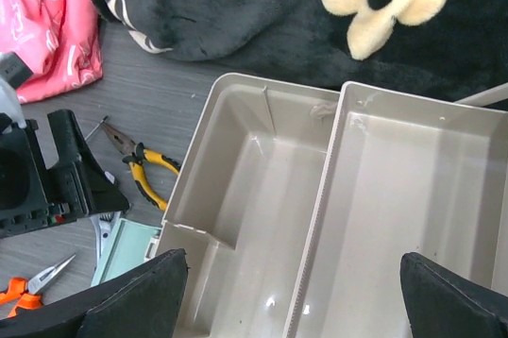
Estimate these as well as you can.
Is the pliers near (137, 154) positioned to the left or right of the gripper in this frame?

left

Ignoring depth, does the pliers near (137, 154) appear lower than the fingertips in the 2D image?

no

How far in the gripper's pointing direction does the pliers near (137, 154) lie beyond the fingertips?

approx. 27.5 cm

